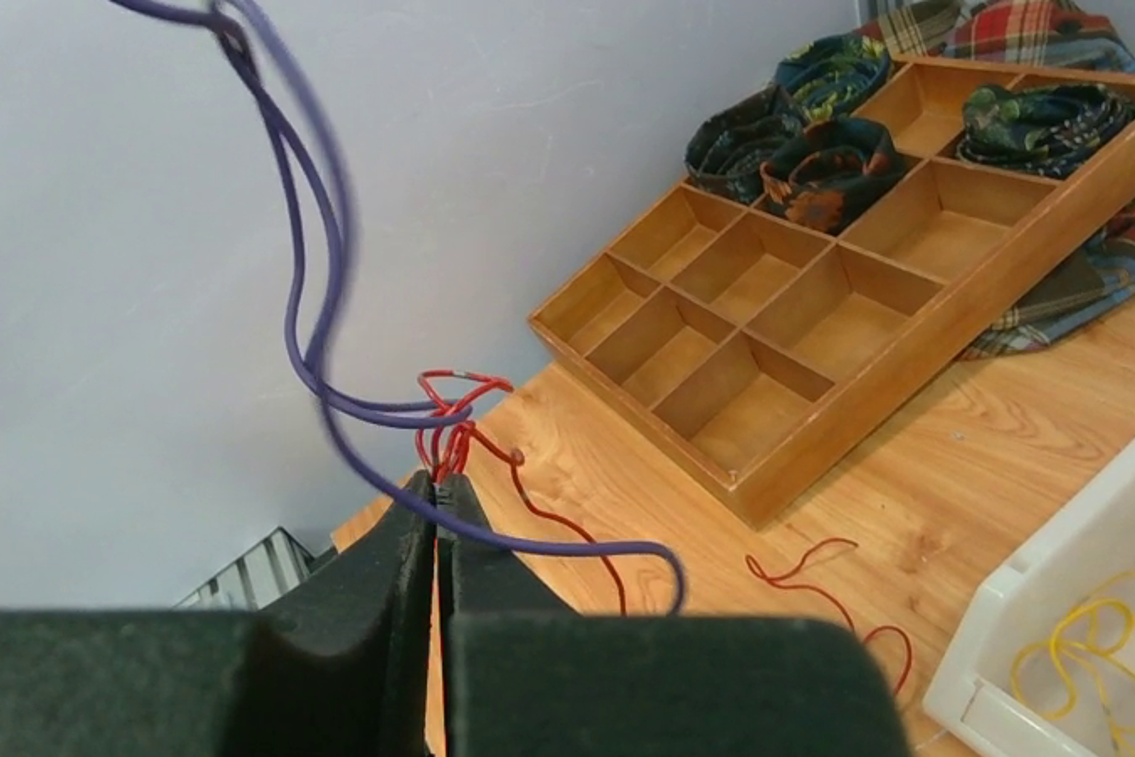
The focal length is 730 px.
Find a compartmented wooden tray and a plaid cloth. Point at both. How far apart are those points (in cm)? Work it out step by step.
Compartmented wooden tray: at (752, 328), depth ≈ 47.5 cm
Plaid cloth: at (1034, 32), depth ≈ 51.0 cm
Difference in the image plane ≈ 30.4 cm
Depth difference = 51.0 - 47.5 = 3.5 cm
Distance = sqrt(difference in the image plane^2 + depth difference^2) = sqrt(30.4^2 + 3.5^2) = 30.6 cm
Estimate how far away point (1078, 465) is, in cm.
37.4
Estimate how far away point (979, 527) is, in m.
0.376
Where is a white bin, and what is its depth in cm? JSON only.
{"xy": [1113, 534], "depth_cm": 29.7}
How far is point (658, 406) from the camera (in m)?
0.474
